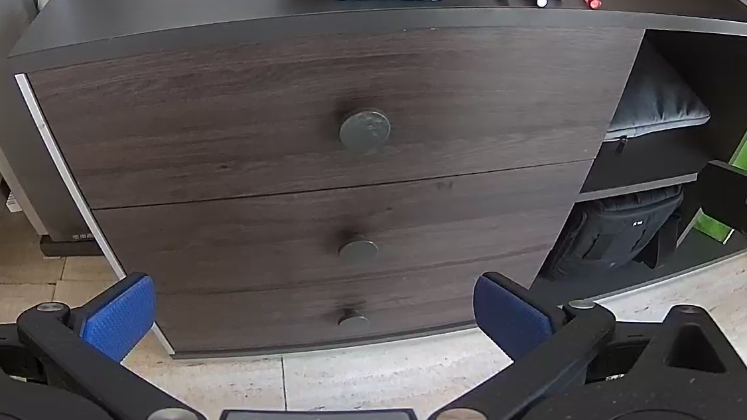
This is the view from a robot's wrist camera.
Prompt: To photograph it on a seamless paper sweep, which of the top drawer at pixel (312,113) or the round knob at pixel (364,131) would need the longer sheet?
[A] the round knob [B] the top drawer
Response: B

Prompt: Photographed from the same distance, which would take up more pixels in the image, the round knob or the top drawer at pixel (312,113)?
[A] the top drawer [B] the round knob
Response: A

